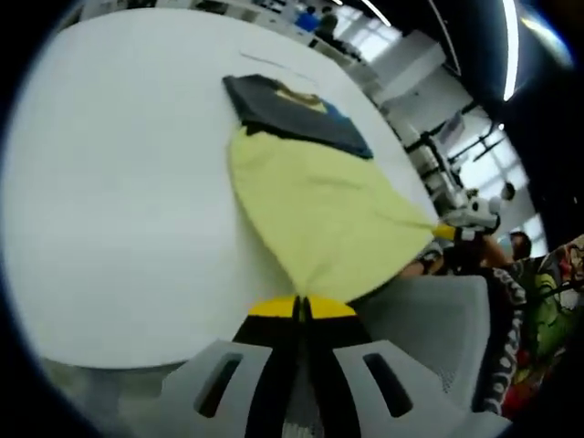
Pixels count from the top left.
what depth is pixel (151, 256) at
=> 12.0 cm or so.
If I drew a straight line from the yellow garment located at (319, 200) to pixel (242, 76), how long would it be?
=> approx 29.1 cm
Does pixel (258, 342) appear deeper in the image than pixel (242, 76)? Return a boolean.
=> False
How far into the scene is the yellow garment located at (319, 200), counting from the camera?
=> It's 24.1 cm away.
What's the camera depth reading for pixel (375, 241)?
=> Somewhere near 25.4 cm.
